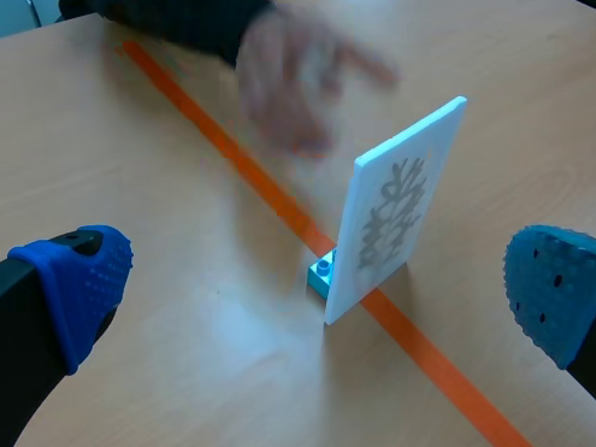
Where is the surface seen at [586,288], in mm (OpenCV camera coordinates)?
(52, 12, 87)

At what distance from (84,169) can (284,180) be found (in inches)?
6.88

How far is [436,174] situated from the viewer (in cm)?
29.7

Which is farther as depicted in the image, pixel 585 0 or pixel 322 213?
pixel 585 0

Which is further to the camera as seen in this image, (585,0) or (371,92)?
(585,0)

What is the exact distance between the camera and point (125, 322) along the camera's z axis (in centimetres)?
32.2

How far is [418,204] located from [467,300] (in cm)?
9.4

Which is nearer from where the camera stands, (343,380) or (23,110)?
(343,380)

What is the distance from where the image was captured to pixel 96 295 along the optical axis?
96 mm

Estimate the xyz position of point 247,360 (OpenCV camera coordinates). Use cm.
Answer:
(-3.4, 9.1, 31.2)

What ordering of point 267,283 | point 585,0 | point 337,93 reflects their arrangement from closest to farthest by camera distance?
1. point 267,283
2. point 337,93
3. point 585,0

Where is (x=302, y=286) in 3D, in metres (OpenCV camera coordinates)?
(0.003, 0.046, 0.349)

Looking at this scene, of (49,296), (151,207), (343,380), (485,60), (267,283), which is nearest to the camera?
(49,296)

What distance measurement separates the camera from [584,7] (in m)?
0.635

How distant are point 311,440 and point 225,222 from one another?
0.176 m

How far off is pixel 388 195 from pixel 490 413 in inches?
6.21

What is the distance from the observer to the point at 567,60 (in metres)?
0.554

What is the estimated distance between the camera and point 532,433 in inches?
11.66

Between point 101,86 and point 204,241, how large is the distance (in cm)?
22.8

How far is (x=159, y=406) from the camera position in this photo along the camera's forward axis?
0.290 meters

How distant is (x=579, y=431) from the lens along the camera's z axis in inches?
11.74

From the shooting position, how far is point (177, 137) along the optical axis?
1.433 feet

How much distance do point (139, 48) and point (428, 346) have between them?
431 millimetres
